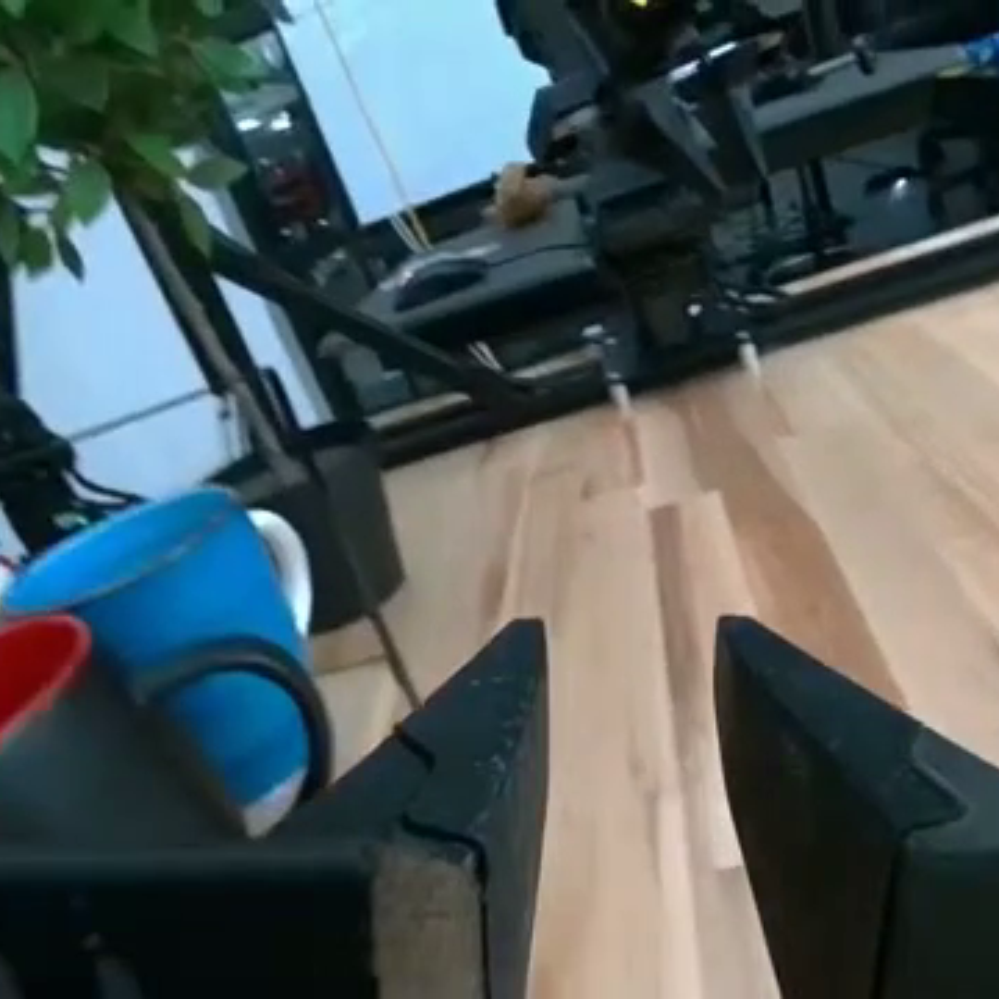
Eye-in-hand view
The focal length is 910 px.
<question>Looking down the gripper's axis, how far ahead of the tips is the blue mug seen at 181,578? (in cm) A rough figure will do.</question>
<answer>Estimated 17 centimeters.</answer>
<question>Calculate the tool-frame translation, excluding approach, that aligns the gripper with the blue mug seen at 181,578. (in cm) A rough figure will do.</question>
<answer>Shift 13 centimeters left and 7 centimeters down.</answer>
